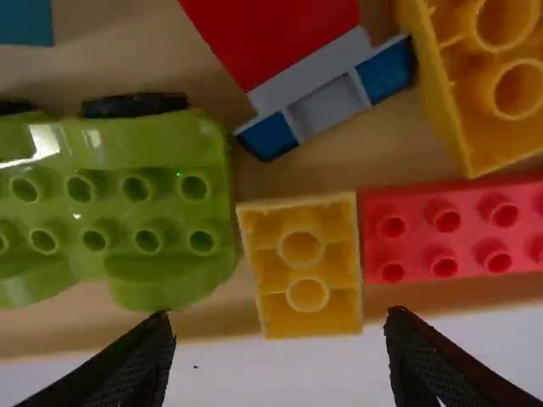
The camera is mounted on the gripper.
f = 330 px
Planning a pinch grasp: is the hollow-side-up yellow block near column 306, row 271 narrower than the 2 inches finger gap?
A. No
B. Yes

B.

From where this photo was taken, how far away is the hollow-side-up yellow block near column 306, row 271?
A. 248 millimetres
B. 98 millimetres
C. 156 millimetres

B.

